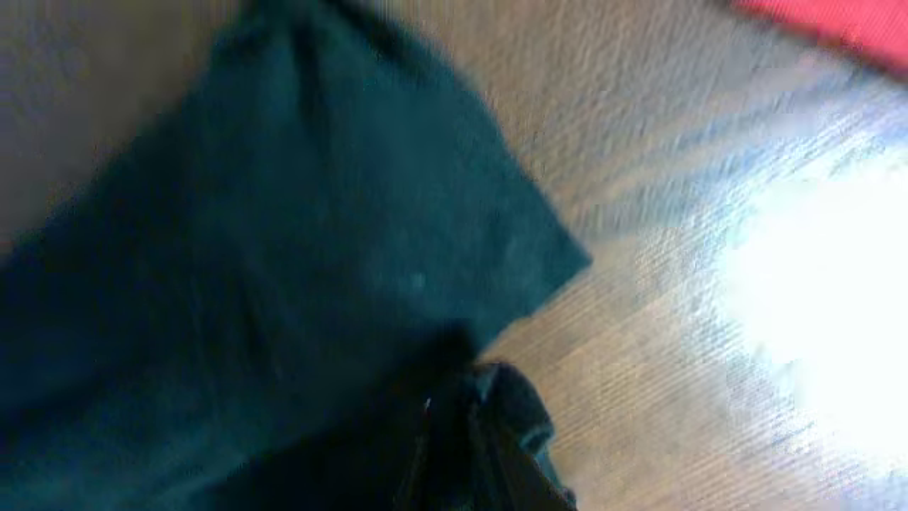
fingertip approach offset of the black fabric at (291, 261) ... 0.053 m.
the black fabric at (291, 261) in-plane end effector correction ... Left: 0.048 m and up: 0.011 m.
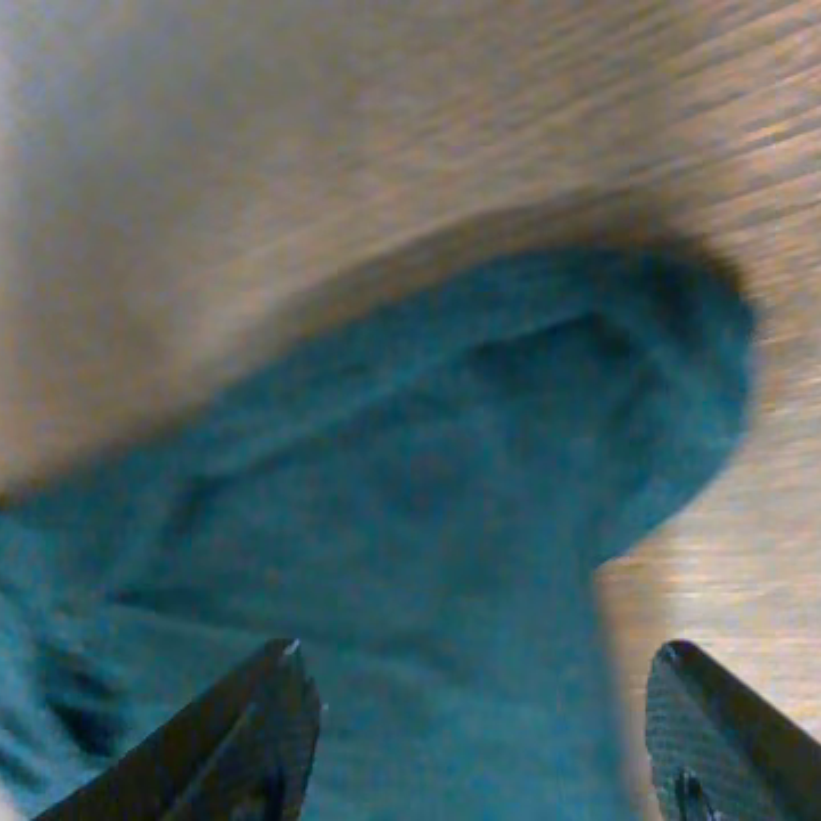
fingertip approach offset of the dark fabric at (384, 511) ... 0.109 m.
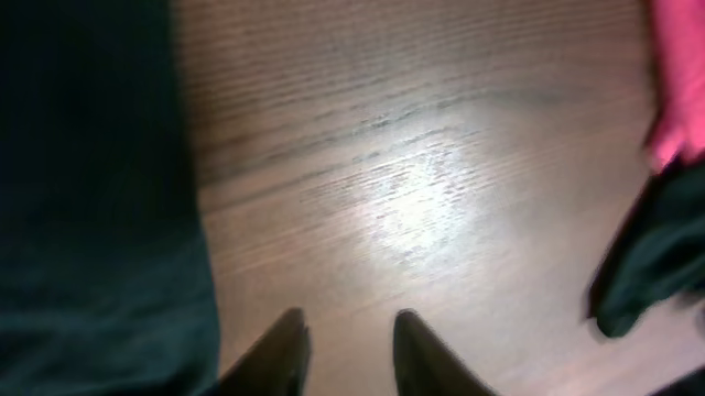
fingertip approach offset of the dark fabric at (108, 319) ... 0.020 m.
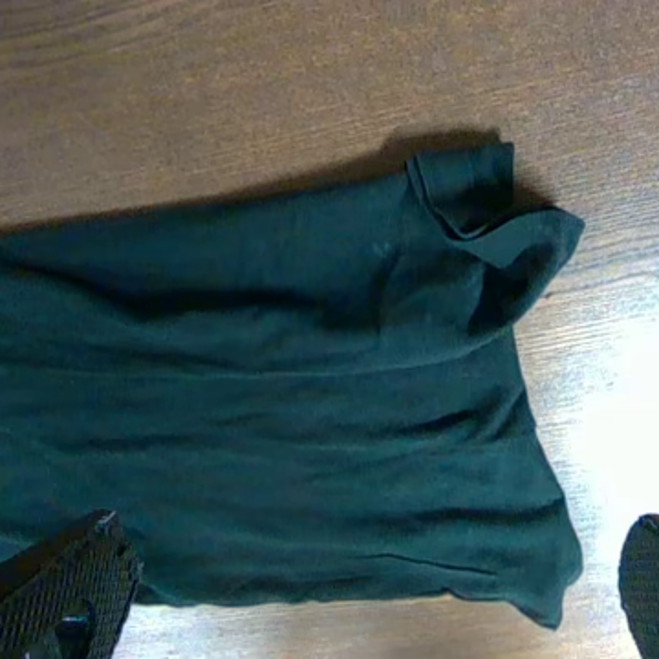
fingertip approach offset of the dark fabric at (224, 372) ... 0.217 m.
